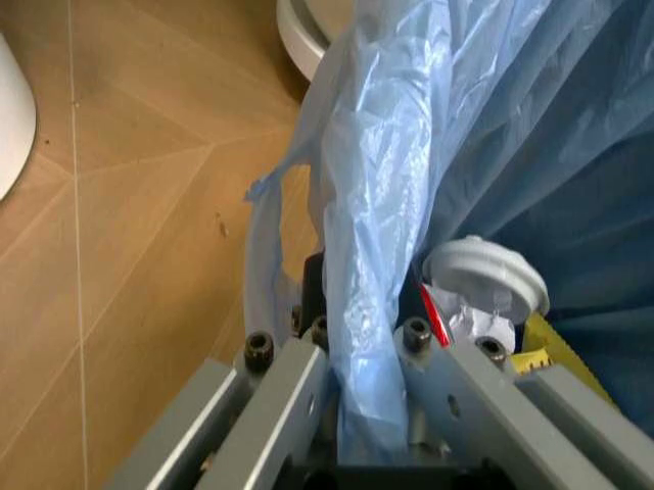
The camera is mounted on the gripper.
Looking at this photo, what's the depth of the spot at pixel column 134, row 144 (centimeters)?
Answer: Approximately 52.4 centimeters
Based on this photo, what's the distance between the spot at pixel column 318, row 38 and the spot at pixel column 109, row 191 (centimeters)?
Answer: Approximately 35.9 centimeters
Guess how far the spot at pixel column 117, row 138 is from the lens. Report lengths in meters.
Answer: Approximately 0.523 meters
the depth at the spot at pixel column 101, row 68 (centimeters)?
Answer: Approximately 56.8 centimeters
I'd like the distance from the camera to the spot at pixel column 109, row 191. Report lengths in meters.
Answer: Approximately 0.487 meters
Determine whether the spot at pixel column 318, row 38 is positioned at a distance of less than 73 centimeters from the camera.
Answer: Yes
